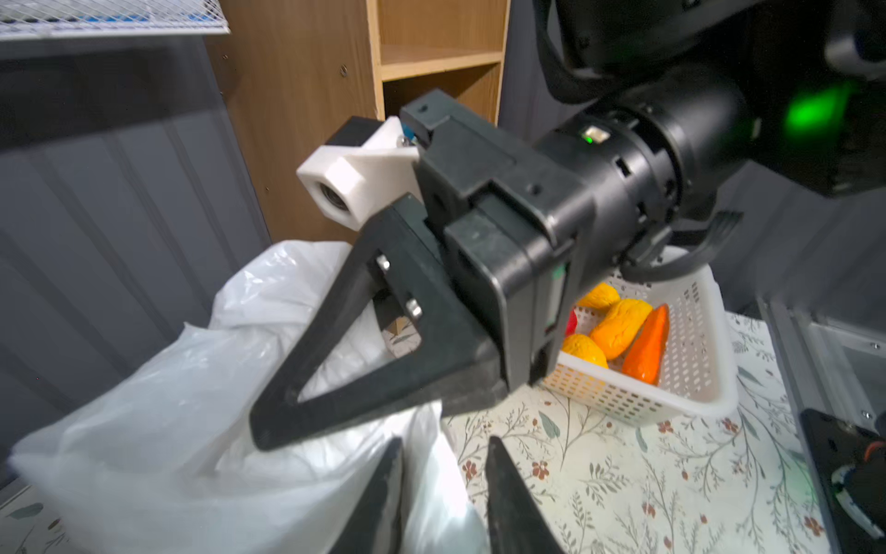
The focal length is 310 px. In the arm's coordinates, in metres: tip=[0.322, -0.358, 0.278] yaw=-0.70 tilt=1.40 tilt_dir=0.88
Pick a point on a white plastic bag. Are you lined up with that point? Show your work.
White plastic bag: pixel (152, 472)
Spot straight below the gripper: (440, 457)
Error right in the picture ≈ -0.085 m
Error up in the picture ≈ -0.003 m
Picture right, in the arm's axes = (cos(yaw), sin(yaw)) = (cos(-0.70), sin(-0.70)) = (0.765, -0.644)
Picture up, in the arm's axes = (-sin(yaw), cos(yaw)) = (0.644, 0.765)
Move = error right × picture right + error up × picture up = -0.085 × (0.765, -0.644) + (-0.003) × (0.644, 0.765) = (-0.067, 0.052) m
Goal = tip + move = (0.322, -0.358) + (-0.067, 0.052) = (0.255, -0.306) m
Distance to move = √((-0.067)² + 0.052²) = 0.085 m
Lined up (within 0.02 m)? 0.085 ≥ 0.02, so no
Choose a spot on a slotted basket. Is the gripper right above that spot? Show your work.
Slotted basket: pixel (697, 389)
Spot straight below the gripper: (440, 457)
Error right in the picture ≈ 0.259 m
Error up in the picture ≈ 0.145 m
Picture right, in the arm's axes = (cos(yaw), sin(yaw)) = (cos(-0.70), sin(-0.70)) = (0.765, -0.644)
Picture up, in the arm's axes = (-sin(yaw), cos(yaw)) = (0.644, 0.765)
Move = error right × picture right + error up × picture up = 0.259 × (0.765, -0.644) + 0.145 × (0.644, 0.765) = (0.292, -0.056) m
Goal = tip + move = (0.322, -0.358) + (0.292, -0.056) = (0.614, -0.414) m
Distance to move = √(0.292² + (-0.056)²) = 0.297 m
Lined up (within 0.02 m)? 0.297 ≥ 0.02, so no
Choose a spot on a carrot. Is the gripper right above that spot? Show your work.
Carrot: pixel (641, 366)
Spot straight below the gripper: (440, 457)
Error right in the picture ≈ 0.239 m
Error up in the picture ≈ 0.196 m
Picture right, in the arm's axes = (cos(yaw), sin(yaw)) = (cos(-0.70), sin(-0.70)) = (0.765, -0.644)
Picture up, in the arm's axes = (-sin(yaw), cos(yaw)) = (0.644, 0.765)
Move = error right × picture right + error up × picture up = 0.239 × (0.765, -0.644) + 0.196 × (0.644, 0.765) = (0.309, -0.004) m
Goal = tip + move = (0.322, -0.358) + (0.309, -0.004) = (0.631, -0.362) m
Distance to move = √(0.309² + (-0.004)²) = 0.309 m
Lined up (within 0.02 m)? 0.309 ≥ 0.02, so no
